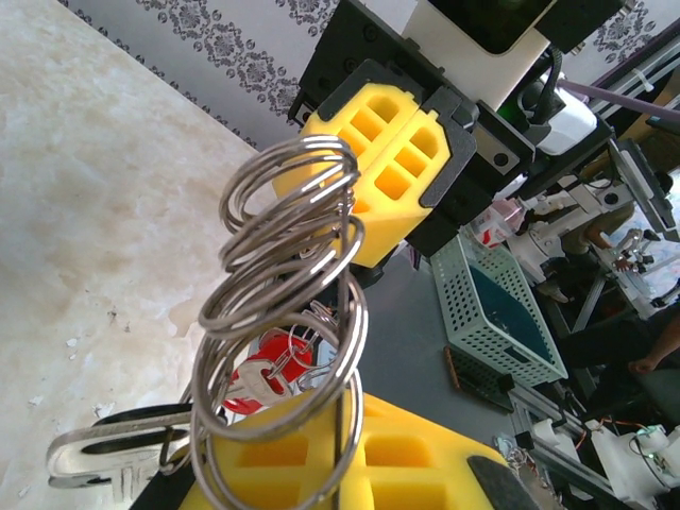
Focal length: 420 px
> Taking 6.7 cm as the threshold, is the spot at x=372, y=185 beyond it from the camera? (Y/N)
Y
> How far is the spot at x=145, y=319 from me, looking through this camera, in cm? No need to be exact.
37 cm
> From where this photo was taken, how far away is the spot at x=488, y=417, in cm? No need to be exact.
67 cm
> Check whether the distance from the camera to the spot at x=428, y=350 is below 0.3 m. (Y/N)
N
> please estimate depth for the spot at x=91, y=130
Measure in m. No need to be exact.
0.45 m
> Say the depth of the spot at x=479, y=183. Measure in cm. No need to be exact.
19 cm
